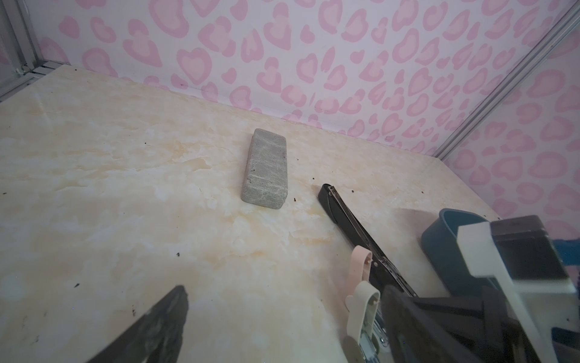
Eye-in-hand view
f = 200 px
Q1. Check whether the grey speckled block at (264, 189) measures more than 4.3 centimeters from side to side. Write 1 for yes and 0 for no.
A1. 1

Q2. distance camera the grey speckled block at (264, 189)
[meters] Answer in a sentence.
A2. The camera sees the grey speckled block at (264, 189) at a depth of 0.293 meters.

